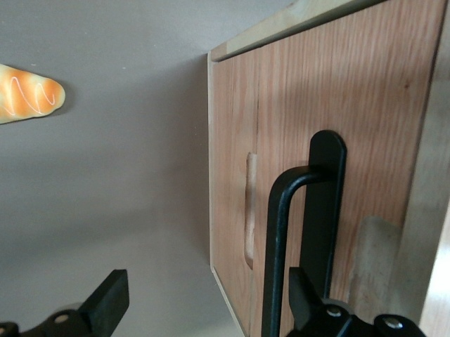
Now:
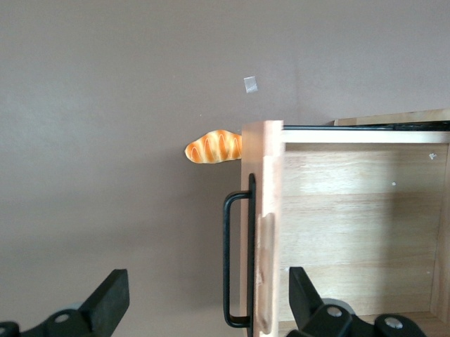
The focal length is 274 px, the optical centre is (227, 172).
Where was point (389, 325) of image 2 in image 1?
on the gripper
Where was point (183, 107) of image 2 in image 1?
out of view
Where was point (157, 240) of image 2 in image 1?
out of view
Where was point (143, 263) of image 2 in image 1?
out of view
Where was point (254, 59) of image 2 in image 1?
out of view
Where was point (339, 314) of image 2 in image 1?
on the gripper
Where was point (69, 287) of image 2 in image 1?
out of view
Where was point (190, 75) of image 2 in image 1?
out of view
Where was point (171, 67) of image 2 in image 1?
out of view
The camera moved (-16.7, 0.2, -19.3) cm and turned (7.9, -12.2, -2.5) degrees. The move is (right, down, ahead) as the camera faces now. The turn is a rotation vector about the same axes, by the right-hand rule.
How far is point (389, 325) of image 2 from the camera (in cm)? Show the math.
Match in image 1: it moves with the camera, so can't triangulate
Depth by eye ≈ 9.2 cm
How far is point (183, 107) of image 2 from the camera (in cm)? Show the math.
Match in image 1: out of view, so can't triangulate
Depth by eye ≈ 53.6 cm
